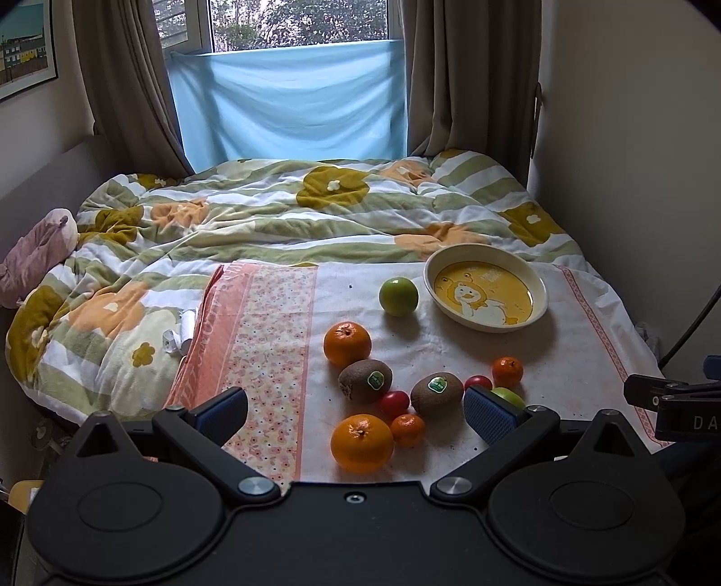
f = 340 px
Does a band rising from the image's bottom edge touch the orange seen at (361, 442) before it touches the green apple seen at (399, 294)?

yes

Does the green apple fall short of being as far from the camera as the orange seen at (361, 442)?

no

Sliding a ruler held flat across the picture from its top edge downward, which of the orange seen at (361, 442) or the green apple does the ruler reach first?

the green apple

